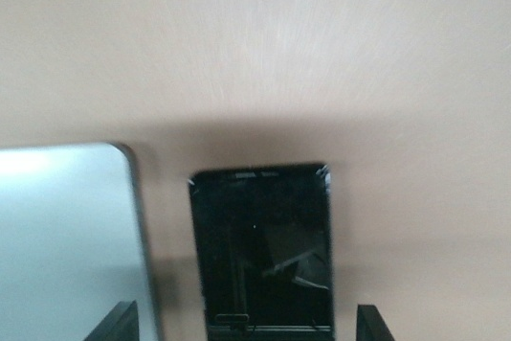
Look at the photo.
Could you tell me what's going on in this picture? A black phone with a glossy, reflective screen lies on a plain beige surface. To its left is part of a flat, silvery-grey object with a rounded corner, and the dark tips of a gripper show along the bottom edge.
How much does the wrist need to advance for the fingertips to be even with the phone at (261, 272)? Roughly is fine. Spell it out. Three centimetres
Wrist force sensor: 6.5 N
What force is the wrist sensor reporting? The wrist sensor is reporting a force of 6.5 N.
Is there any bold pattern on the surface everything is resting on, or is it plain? The surface looks plain, with no bold pattern.
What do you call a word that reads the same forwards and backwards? A palindrome
